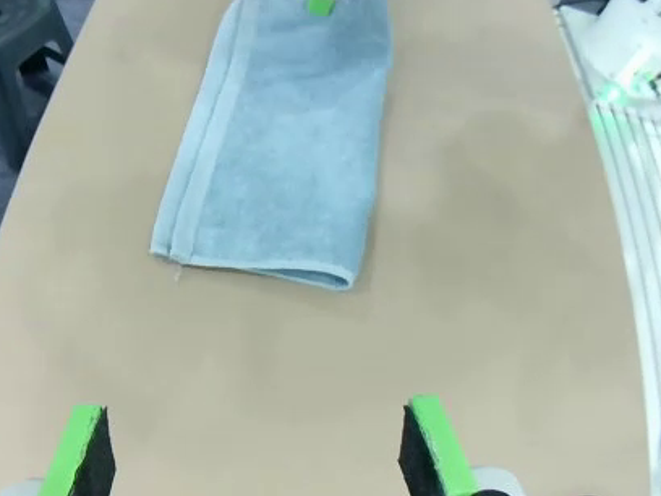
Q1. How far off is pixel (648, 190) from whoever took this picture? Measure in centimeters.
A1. About 80 cm.

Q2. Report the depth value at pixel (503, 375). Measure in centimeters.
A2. Looks like 47 cm.

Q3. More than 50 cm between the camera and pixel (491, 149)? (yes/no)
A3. yes

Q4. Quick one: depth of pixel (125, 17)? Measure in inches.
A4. Maybe 24 in.

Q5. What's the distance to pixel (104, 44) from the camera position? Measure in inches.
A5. Estimated at 23 in.

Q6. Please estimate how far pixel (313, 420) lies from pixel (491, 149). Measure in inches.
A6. The distance is about 13 in.

